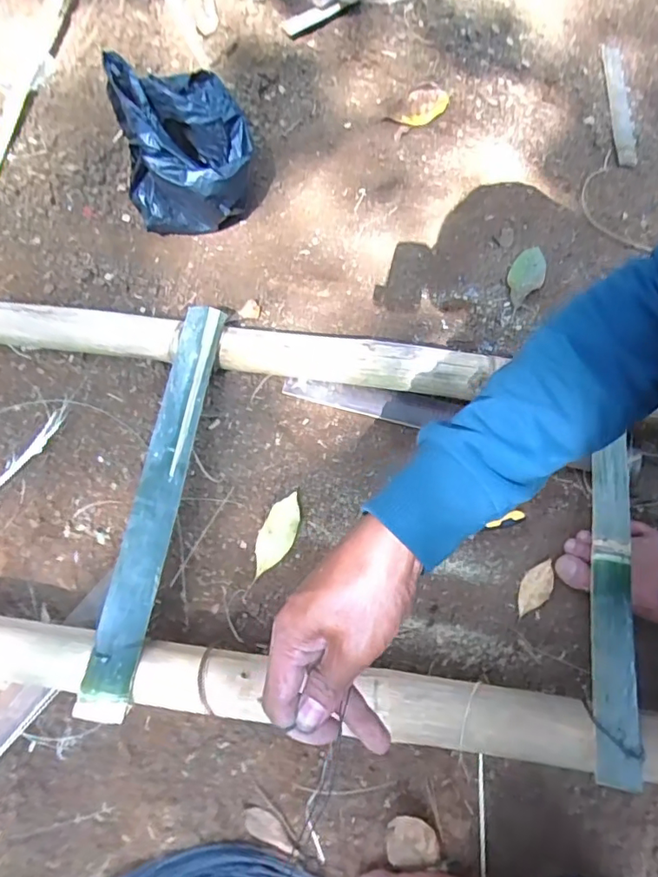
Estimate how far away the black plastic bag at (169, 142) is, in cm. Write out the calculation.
Edges: (117, 53), (155, 233)
Physical size ≈ 22.2 cm
Size in the image = sqrt((155 - 117)^2 + (233 - 53)^2) = 184 px
Focal length ≈ 540 px
Distance = focal length * physical size / size in the image = 540 * 22.2 / 184 = 65.2 cm
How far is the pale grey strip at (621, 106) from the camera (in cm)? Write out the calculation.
Edges: (610, 44), (627, 168)
Physical size ≈ 18.7 cm
Size in the image = sqrt((627 - 610)^2 + (168 - 44)^2) = 125 px
Distance = focal length * physical size / size in the image = 540 * 18.7 / 125 = 80.8 cm
